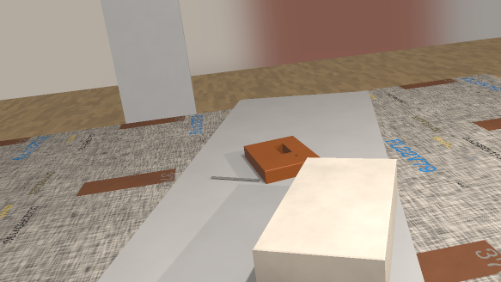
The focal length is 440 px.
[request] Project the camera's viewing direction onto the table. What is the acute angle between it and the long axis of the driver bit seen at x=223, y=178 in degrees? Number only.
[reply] 64
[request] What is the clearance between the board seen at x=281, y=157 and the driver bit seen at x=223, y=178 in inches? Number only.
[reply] 0.2
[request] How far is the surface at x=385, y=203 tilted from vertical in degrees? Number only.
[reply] 89
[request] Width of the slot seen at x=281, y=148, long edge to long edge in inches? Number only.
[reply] 0.6
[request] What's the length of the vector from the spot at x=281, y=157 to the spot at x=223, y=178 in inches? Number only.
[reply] 3.2
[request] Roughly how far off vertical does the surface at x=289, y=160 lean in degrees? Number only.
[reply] 89
